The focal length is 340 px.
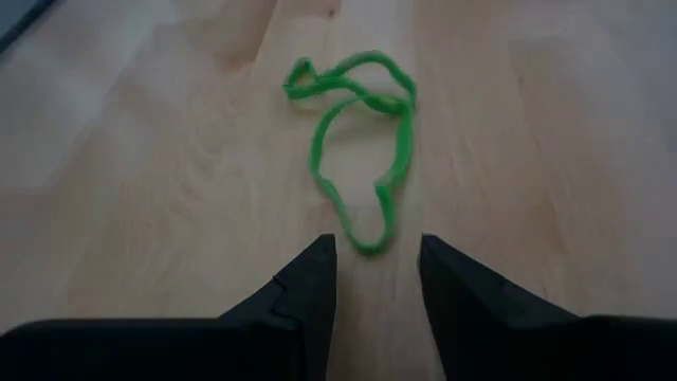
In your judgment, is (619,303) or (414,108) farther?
(414,108)

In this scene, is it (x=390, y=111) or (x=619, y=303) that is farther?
(x=390, y=111)

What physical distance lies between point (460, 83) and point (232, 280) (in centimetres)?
12.9

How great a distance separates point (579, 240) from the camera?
0.360ft

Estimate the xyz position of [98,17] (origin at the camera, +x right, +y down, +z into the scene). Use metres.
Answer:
(-0.188, -0.135, 0.262)

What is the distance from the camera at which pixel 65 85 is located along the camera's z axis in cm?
21.5

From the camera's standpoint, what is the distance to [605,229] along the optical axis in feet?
0.36

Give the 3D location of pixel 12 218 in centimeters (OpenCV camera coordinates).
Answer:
(-15.4, 1.2, 15.8)

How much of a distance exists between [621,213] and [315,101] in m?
0.13

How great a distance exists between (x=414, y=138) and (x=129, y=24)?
0.765 ft

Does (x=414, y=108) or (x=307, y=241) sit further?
(x=414, y=108)

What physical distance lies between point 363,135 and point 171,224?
0.09 m

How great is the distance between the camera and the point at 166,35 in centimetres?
22.8

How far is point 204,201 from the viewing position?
14.5 centimetres

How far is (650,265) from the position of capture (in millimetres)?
102

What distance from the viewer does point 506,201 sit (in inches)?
4.79

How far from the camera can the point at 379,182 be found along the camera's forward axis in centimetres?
13.4
